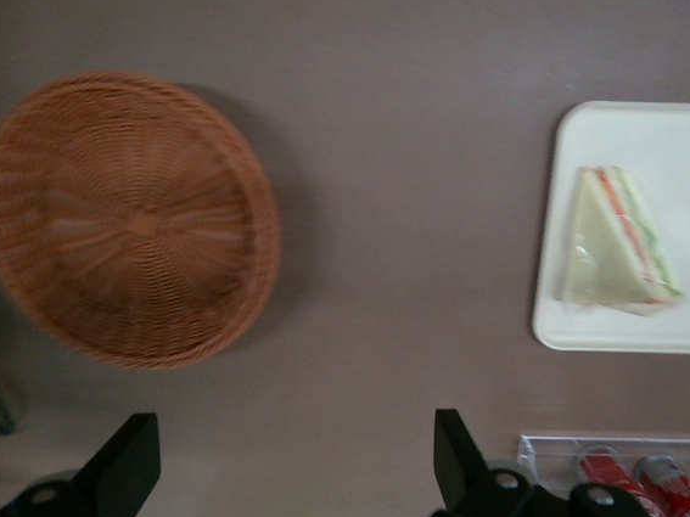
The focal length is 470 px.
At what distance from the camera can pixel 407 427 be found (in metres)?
0.571

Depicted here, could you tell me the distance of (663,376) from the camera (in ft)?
1.735

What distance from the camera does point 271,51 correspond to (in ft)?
1.490

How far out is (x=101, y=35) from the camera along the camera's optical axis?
0.460 m

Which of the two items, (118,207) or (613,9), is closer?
(613,9)

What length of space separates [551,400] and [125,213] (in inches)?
20.49

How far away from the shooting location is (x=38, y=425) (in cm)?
60.2

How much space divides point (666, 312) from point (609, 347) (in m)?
0.072

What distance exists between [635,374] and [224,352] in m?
0.477

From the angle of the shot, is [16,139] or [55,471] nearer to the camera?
[16,139]

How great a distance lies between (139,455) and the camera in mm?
130

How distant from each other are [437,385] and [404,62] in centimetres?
35.6

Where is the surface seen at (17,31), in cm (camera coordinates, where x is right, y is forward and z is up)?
(-31.5, 46.5, 21.9)

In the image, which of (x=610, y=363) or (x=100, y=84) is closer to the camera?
(x=100, y=84)

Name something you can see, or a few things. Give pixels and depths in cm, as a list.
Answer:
- basket [125,217]: 49.8 cm

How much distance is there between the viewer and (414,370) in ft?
1.795

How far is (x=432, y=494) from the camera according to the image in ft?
1.961

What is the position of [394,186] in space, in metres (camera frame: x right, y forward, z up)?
(0.052, 0.485, 0.074)
